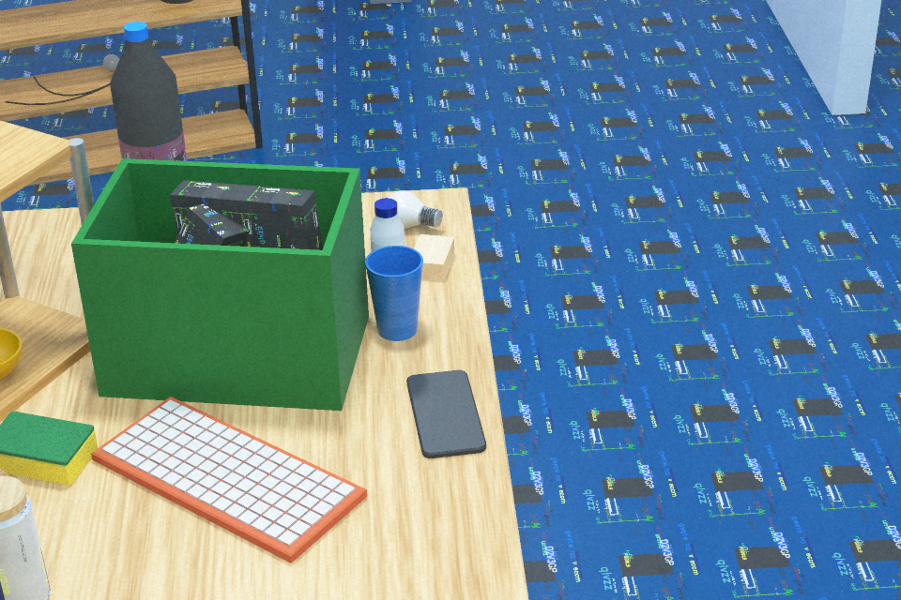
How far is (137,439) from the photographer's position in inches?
72.15

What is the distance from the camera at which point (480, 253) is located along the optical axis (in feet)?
10.875

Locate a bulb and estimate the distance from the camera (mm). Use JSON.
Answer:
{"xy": [415, 211], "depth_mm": 2201}

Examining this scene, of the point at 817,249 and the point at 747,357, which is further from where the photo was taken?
the point at 817,249

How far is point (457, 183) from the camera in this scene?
11.687ft

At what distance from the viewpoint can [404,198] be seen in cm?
220.4

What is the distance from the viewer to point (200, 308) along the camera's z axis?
183.2cm

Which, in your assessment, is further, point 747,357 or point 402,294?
point 747,357

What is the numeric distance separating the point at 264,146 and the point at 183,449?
78.39 inches

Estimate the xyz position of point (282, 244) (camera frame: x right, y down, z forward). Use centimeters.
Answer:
(-19.5, -6.5, 184.6)

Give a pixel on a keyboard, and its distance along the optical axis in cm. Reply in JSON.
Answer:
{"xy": [231, 478], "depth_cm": 176.6}

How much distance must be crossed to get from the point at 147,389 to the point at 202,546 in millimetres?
278

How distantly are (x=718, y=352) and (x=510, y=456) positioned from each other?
501mm

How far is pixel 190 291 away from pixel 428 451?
1.080 feet

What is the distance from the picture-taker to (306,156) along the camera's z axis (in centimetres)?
368.2

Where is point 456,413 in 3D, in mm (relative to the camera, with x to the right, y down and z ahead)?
(7, 135, 1869)

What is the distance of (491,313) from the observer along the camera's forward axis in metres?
3.130

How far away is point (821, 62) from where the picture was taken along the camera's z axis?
385.1 centimetres

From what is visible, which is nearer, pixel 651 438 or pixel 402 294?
pixel 402 294
